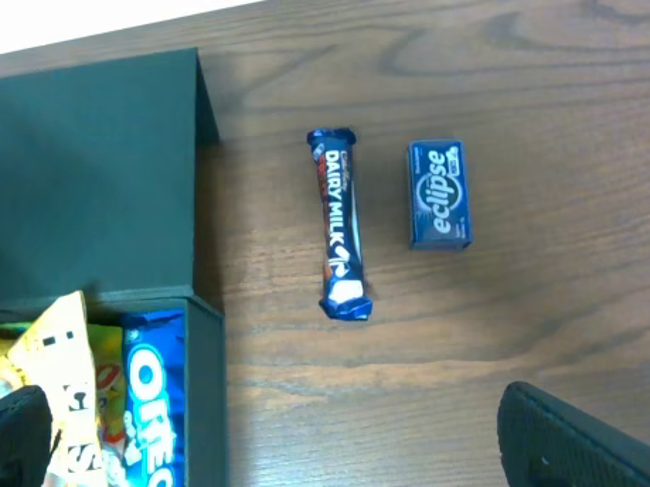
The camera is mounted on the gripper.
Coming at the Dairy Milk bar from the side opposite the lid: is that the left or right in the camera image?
Right.
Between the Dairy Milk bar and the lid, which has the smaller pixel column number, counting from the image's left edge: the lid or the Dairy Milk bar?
The lid.
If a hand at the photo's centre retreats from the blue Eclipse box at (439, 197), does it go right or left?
Left.
